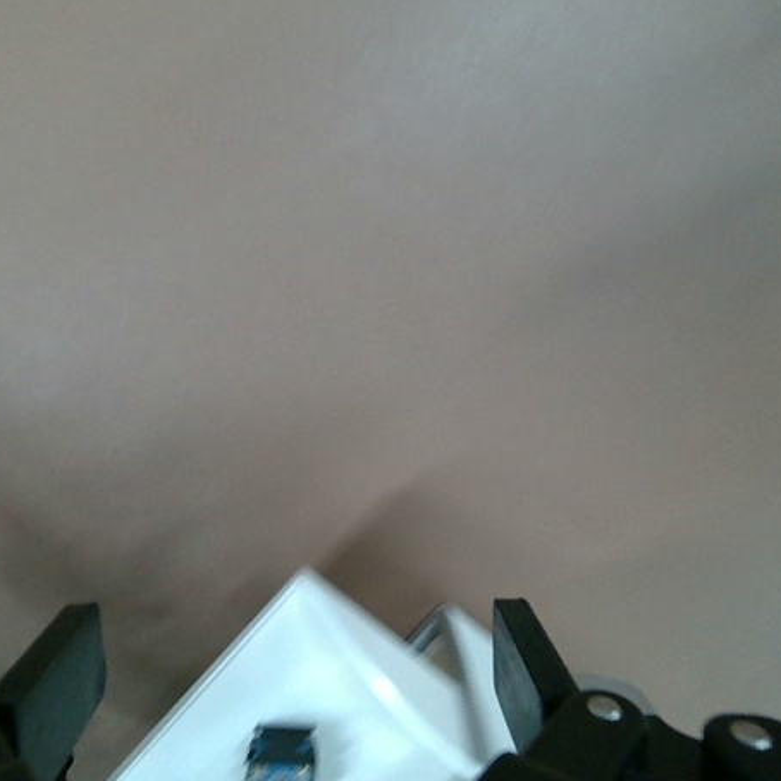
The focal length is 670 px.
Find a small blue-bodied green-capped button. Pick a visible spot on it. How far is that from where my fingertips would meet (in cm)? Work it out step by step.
Where the fingertips would meet: at (297, 613), depth: about 16.4 cm
Small blue-bodied green-capped button: at (282, 749), depth: about 37.5 cm
Ahead = object depth - fingertip depth = 37.5 - 16.4 = 21.1 cm
Right of the fingertips: about -2.2 cm
Down from the fingertips: about 15.5 cm
Straight-line distance = sqrt(ahead^2 + right^2 + down^2) = sqrt(21.1^2 + (-2.2)^2 + 15.5^2) = 26.3 cm
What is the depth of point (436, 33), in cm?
37.1
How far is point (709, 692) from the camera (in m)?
0.447
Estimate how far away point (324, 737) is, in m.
0.384
